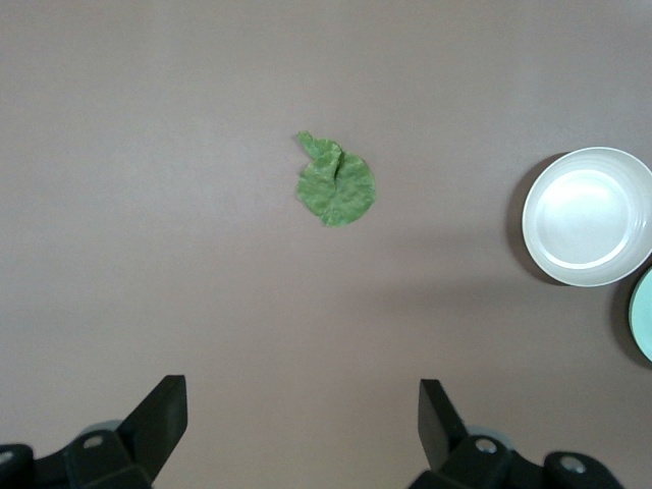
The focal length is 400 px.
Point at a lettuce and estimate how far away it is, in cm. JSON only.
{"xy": [336, 185], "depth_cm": 57.6}
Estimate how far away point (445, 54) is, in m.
0.56
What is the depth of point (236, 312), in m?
0.60
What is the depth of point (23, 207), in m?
0.59
